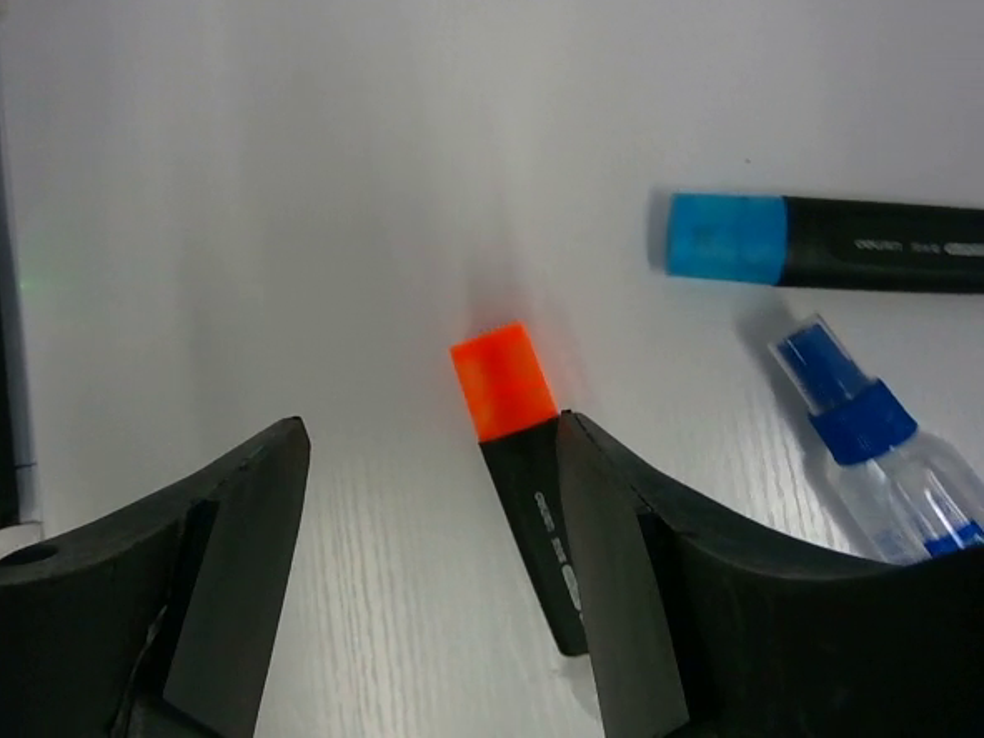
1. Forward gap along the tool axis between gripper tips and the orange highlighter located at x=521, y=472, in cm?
1.9 centimetres
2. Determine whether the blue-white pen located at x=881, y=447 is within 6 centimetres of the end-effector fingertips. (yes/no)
no
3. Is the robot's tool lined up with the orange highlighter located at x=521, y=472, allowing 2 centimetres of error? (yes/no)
no
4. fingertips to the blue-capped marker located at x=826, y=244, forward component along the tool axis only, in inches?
2.4 inches
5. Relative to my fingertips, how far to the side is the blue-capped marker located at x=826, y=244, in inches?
right 4.4 inches
